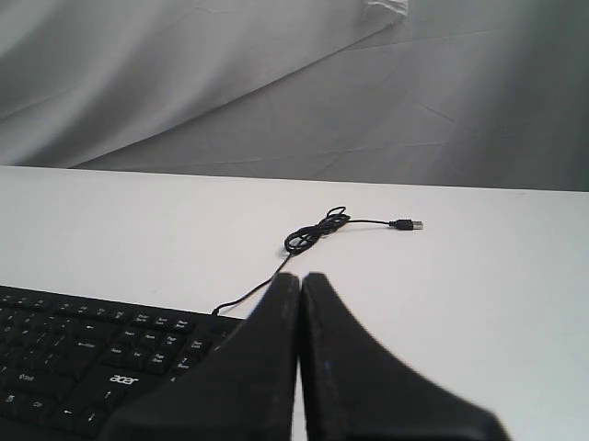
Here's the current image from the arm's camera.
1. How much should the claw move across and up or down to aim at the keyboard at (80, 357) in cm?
left 16.9, down 17.0
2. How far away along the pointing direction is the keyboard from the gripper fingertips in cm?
19.9
